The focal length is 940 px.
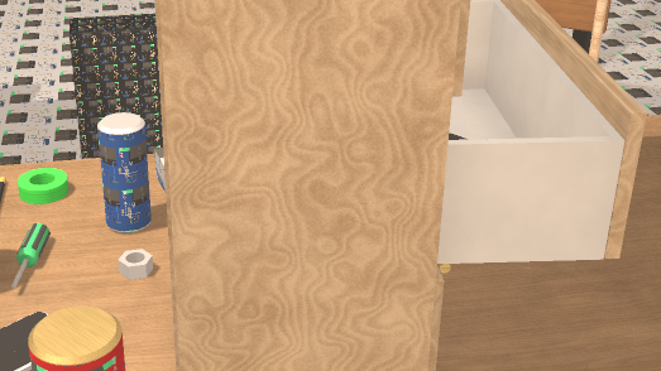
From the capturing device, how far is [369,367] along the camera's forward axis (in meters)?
0.78

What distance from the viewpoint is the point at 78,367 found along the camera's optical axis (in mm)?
718

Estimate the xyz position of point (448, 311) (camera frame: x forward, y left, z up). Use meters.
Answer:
(0.974, -0.119, -0.127)

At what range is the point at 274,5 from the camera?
62.5cm

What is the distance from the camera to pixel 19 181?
3.766 ft

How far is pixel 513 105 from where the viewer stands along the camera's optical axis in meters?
0.97

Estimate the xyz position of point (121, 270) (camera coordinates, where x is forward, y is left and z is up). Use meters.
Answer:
(1.006, 0.225, -0.092)

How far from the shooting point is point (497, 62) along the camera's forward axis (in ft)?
3.36

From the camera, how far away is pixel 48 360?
2.352ft

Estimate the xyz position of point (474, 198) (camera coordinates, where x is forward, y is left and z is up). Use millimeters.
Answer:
(737, -111, -10)

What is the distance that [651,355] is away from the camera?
0.92 metres

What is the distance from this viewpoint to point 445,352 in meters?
0.92
